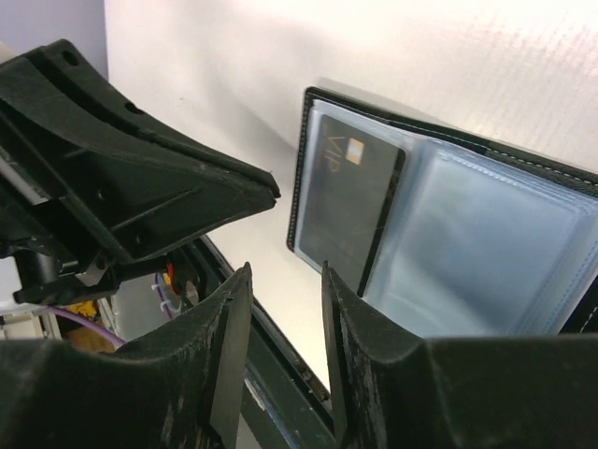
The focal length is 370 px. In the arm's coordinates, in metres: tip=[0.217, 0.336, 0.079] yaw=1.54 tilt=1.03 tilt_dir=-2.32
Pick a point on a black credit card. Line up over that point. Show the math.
Black credit card: at (356, 170)
Spot straight below the gripper: (371, 247)
Error right in the image ≈ -0.009 m
Error up in the image ≈ 0.037 m
Image right, in the arm's axes = (cos(yaw), sin(yaw)) = (cos(1.54), sin(1.54)) = (0.031, 1.000)
Image up, in the arm's axes = (-sin(yaw), cos(yaw)) = (-1.000, 0.031)
Move = error right * image right + error up * image up = -0.009 * (0.031, 1.000) + 0.037 * (-1.000, 0.031) = (-0.037, -0.008) m
New position = tip + move = (0.217, 0.336) + (-0.037, -0.008) = (0.180, 0.328) m
Length of the move = sqrt((-0.037)^2 + (-0.008)^2) = 0.038 m
Lined up before moving (within 0.02 m)? 0.038 >= 0.02, so no
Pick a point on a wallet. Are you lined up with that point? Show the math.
Wallet: at (463, 233)
Spot straight below the gripper: (371, 247)
Error right in the image ≈ 0.045 m
Error up in the image ≈ 0.017 m
Image right, in the arm's axes = (cos(yaw), sin(yaw)) = (cos(1.54), sin(1.54)) = (0.031, 1.000)
Image up, in the arm's axes = (-sin(yaw), cos(yaw)) = (-1.000, 0.031)
Move = error right * image right + error up * image up = 0.045 * (0.031, 1.000) + 0.017 * (-1.000, 0.031) = (-0.016, 0.046) m
New position = tip + move = (0.217, 0.336) + (-0.016, 0.046) = (0.201, 0.382) m
Length of the move = sqrt((-0.016)^2 + 0.046^2) = 0.049 m
Lined up (within 0.02 m)? 0.049 >= 0.02, so no
